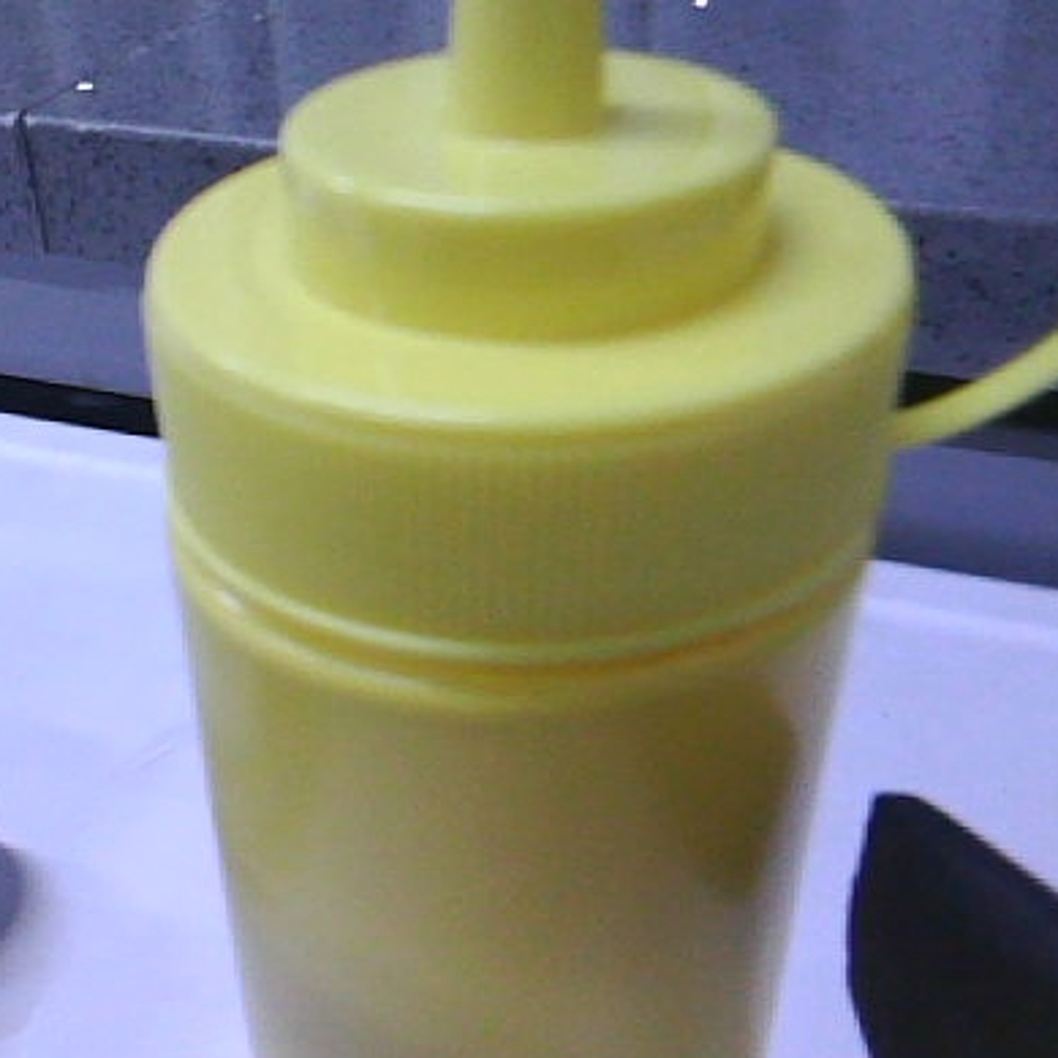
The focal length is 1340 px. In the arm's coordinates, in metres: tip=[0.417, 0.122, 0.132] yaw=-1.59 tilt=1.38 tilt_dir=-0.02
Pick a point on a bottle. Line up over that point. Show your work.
Bottle: pixel (531, 360)
Where the gripper would land: (444, 902)
Gap right in the picture ≈ 0.007 m
Gap up in the picture ≈ -0.002 m
Picture right, in the arm's axes = (cos(yaw), sin(yaw)) = (cos(-1.59), sin(-1.59)) = (-0.019, -1.000)
Picture up, in the arm's axes = (-sin(yaw), cos(yaw)) = (1.000, -0.019)
Move = gap right × picture right + gap up × picture up = 0.007 × (-0.019, -1.000) + (-0.002) × (1.000, -0.019) = (-0.002, -0.007) m
Target = tip + move = (0.417, 0.122) + (-0.002, -0.007) = (0.415, 0.115) m
Length of the move = √((-0.002)² + (-0.007)²) = 0.007 m
Already lined up (within 0.02 m)? 0.007 < 0.02, so yes
